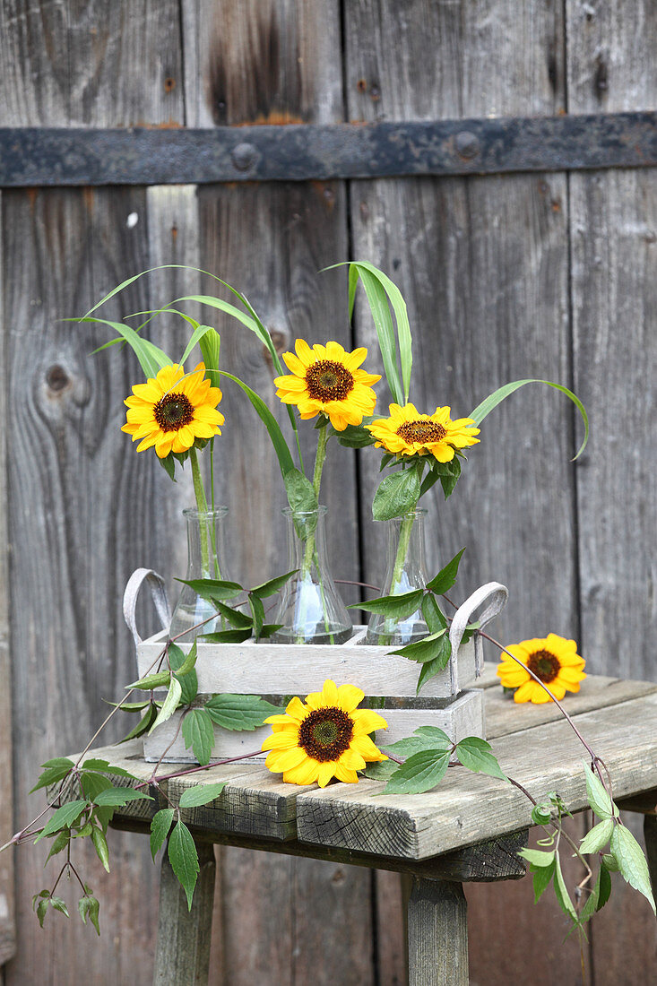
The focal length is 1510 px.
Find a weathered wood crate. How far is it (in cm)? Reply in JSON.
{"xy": [323, 664], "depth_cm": 124.1}
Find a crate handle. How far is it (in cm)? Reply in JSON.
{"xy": [484, 618], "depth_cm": 130.0}
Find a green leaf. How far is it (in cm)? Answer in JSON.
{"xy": [516, 386], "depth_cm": 124.9}
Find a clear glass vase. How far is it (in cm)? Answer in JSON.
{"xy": [310, 587], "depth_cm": 128.7}
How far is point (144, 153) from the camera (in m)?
1.702
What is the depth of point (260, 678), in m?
1.255
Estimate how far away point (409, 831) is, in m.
1.094
